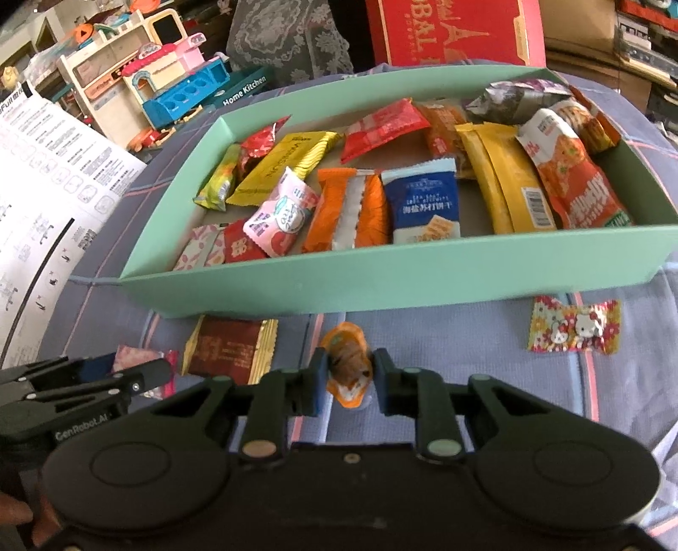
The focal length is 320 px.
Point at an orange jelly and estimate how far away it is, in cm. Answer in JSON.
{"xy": [348, 365], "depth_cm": 13.5}
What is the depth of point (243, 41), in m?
0.84
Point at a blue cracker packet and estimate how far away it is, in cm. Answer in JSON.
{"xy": [424, 204], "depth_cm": 19.6}
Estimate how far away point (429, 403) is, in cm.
7.3
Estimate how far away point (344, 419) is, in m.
0.16
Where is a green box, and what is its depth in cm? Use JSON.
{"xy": [382, 288], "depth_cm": 17.1}
